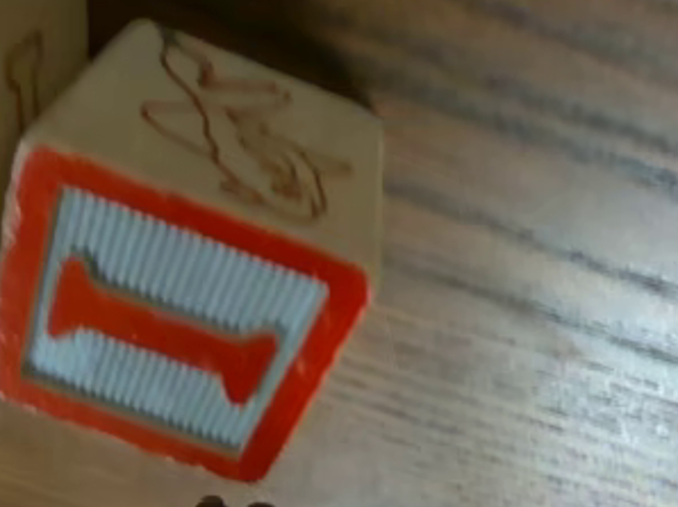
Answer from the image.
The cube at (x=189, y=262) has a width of 2.9cm.
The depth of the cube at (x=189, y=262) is 5.9cm.
